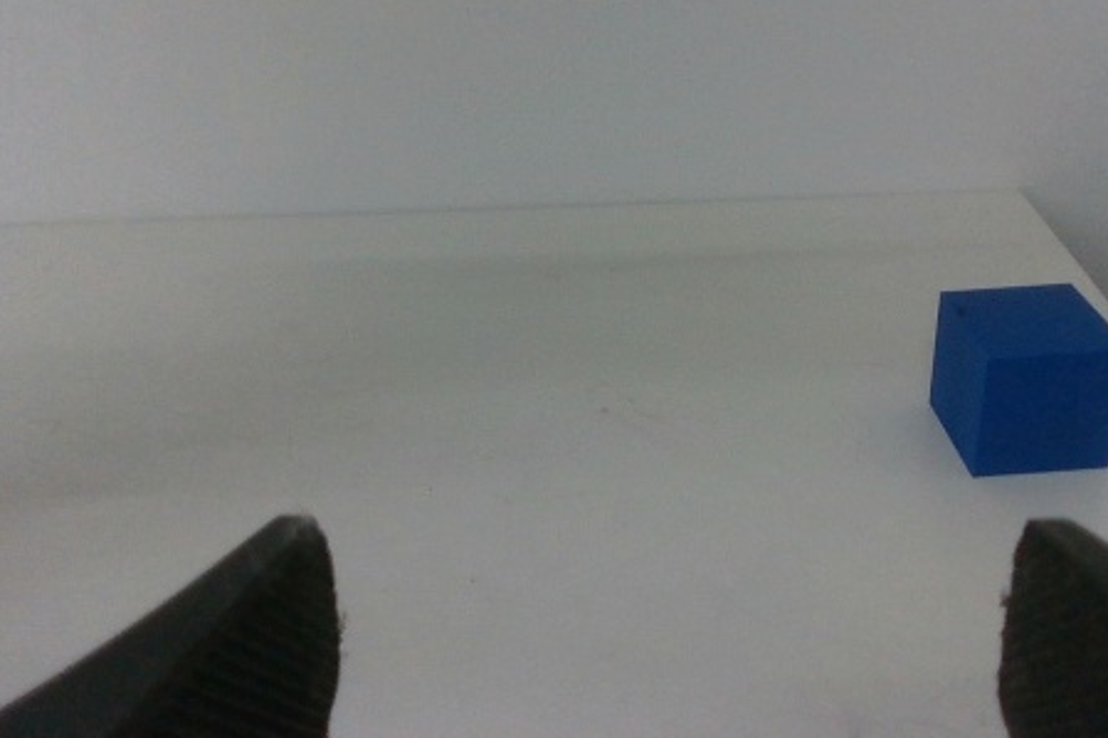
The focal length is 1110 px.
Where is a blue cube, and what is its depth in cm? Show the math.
Pixel: (1027, 378)
Edge pixels: (1030, 287), (1030, 472)
Apparent size = 472 - 287 = 185 px
Real size ~ 6.9 cm
Depth = focal length * real size / apparent size = 1110 * 6.9 / 185 = 41.4 cm
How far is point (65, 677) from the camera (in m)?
0.085
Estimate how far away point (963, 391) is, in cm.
40.0
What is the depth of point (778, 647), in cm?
33.0
